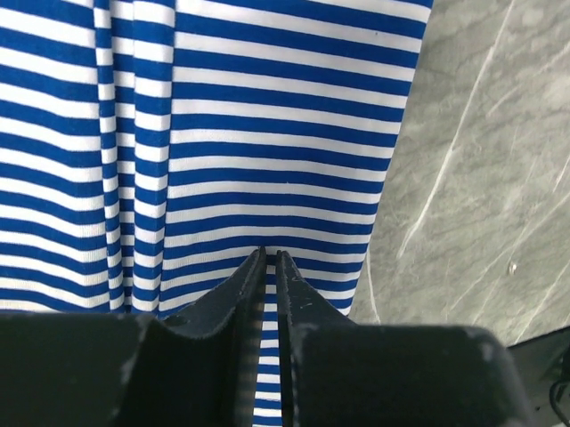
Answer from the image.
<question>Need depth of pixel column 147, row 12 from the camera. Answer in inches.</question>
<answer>3.8 in.</answer>
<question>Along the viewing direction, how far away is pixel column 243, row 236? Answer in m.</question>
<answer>0.137 m.</answer>
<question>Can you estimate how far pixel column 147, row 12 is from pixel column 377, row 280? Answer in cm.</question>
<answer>15.0 cm.</answer>
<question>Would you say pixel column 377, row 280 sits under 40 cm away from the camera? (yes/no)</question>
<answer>Yes.</answer>
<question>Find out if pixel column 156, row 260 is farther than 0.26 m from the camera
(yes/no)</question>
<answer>No.</answer>
